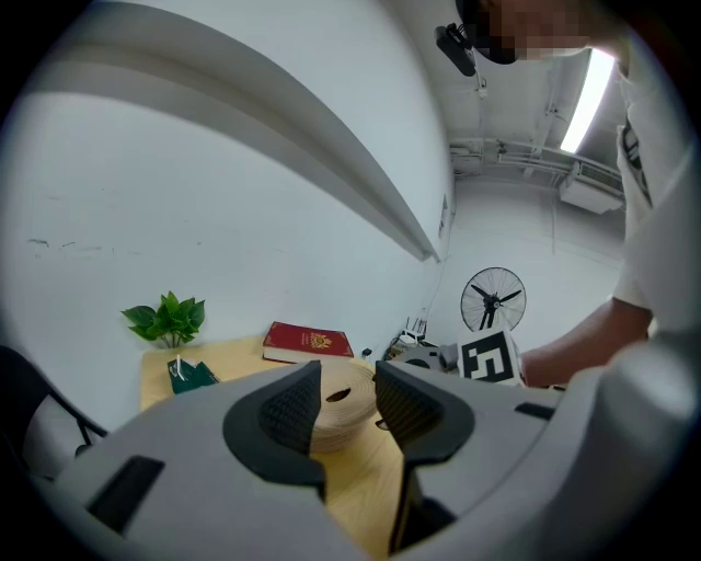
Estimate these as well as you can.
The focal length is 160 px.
The camera's distance to pixel 230,252 comes out to 0.42 m.
The camera's distance to pixel 433,327 comes out to 2.61 m.
The camera's distance to pixel 424,164 comes out to 1.08 m.
The camera's distance to pixel 398,140 comes out to 0.70 m.
The camera's distance to pixel 422,212 comes out to 1.22 m.
